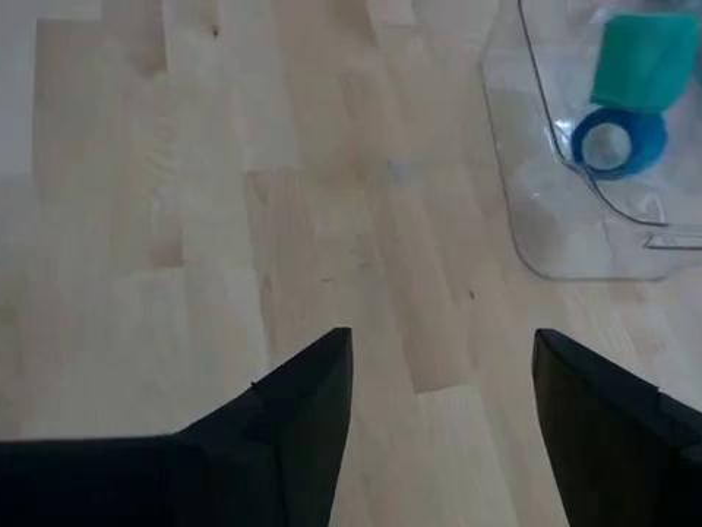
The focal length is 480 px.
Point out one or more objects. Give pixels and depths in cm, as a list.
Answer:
- stubby teal bandage [644, 60]: 26.9 cm

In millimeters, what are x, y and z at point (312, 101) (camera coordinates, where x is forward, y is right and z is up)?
(382, -30, 128)

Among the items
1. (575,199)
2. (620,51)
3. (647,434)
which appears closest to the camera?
(647,434)

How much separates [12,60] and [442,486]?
411 millimetres

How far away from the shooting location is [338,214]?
1.133ft

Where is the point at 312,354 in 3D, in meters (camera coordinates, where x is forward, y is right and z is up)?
(0.090, -0.007, -0.017)

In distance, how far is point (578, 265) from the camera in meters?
0.359

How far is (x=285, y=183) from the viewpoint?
349 millimetres

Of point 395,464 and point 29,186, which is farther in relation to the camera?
point 29,186

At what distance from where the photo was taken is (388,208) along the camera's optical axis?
353 millimetres

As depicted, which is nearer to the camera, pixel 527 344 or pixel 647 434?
pixel 647 434

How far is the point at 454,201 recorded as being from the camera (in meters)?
0.365

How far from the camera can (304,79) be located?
39.0 cm

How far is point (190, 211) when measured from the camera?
33.0 cm

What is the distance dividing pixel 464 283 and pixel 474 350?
4.9 centimetres

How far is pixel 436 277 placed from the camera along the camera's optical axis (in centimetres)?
33.7

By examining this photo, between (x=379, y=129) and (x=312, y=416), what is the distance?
1.104 ft

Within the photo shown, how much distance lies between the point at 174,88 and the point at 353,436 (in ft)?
0.923
